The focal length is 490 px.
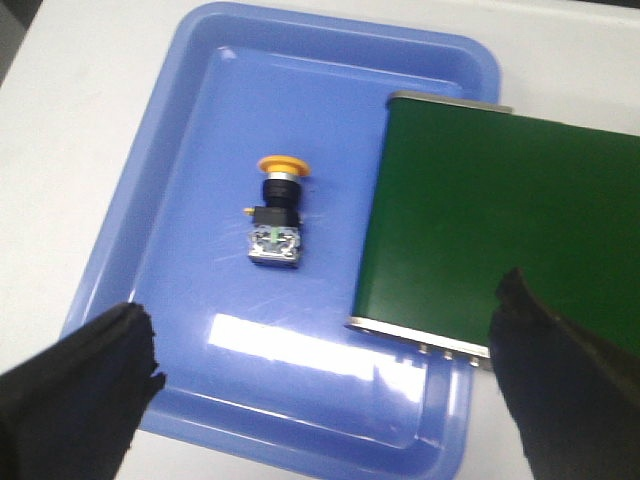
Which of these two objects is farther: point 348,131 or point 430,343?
point 348,131

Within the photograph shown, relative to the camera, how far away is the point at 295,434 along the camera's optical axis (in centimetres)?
30.7

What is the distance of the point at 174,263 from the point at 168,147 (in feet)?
0.303

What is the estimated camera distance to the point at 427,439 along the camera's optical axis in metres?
0.299

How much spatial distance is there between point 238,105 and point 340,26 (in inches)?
4.13

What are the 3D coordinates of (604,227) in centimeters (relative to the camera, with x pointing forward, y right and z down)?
(28.9, 16.6, 0.6)

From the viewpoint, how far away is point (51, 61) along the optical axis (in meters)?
0.433

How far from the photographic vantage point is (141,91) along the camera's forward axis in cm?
41.6

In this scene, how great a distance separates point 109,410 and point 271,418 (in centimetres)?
25.7

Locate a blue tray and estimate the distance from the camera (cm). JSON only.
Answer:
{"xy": [141, 191], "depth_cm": 36.1}

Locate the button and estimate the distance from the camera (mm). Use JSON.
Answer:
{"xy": [277, 212], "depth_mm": 339}

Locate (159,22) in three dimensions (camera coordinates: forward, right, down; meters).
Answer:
(0.443, -0.145, -0.175)

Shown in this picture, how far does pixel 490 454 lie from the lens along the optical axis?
0.305 meters

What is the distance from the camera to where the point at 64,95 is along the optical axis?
419 mm

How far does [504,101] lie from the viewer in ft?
1.312

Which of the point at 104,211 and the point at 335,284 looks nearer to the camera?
the point at 335,284

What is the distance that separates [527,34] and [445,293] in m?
0.268

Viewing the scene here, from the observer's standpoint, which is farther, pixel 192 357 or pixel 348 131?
pixel 348 131

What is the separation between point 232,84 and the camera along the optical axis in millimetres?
420
